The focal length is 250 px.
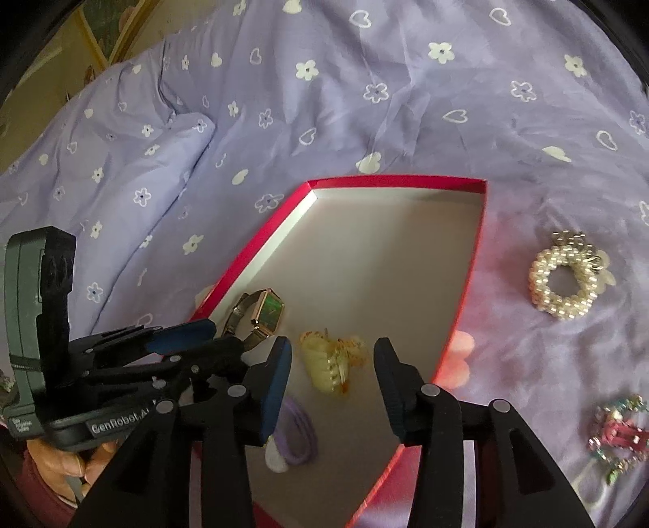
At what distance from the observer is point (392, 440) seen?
109 mm

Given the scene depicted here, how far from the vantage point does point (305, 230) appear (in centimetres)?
26.8

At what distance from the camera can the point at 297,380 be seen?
163 millimetres

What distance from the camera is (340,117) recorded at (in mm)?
344

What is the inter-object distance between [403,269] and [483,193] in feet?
0.32

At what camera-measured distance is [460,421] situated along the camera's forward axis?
0.06 meters

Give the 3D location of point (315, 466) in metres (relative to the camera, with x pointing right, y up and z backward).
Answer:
(-0.008, -0.109, -0.116)

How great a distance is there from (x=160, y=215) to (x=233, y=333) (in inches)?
18.27

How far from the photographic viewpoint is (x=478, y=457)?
5.8 cm

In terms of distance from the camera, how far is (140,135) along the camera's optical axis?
0.53 metres

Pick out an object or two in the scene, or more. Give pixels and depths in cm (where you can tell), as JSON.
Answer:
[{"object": "purple hair tie", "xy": [296, 439]}, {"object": "pearl bracelet", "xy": [568, 280]}, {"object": "watch", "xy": [264, 313], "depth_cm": 18.9}, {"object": "pillow", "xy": [122, 171]}]

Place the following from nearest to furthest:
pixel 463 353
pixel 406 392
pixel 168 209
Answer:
pixel 406 392 → pixel 463 353 → pixel 168 209

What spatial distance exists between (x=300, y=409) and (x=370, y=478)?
2.52 inches

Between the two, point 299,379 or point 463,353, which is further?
point 299,379

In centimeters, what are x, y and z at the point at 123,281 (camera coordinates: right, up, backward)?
(-43.5, -0.5, -39.5)

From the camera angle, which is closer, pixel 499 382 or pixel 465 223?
pixel 499 382

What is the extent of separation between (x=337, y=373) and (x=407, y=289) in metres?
0.08

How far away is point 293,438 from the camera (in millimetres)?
124
